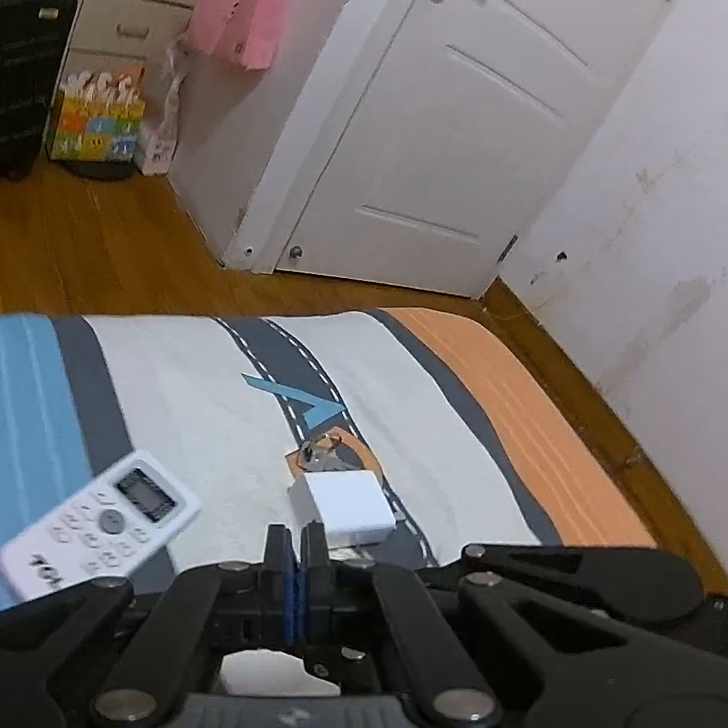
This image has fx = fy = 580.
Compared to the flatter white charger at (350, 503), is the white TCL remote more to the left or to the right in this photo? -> Left.
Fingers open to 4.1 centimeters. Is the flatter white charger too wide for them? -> Yes.
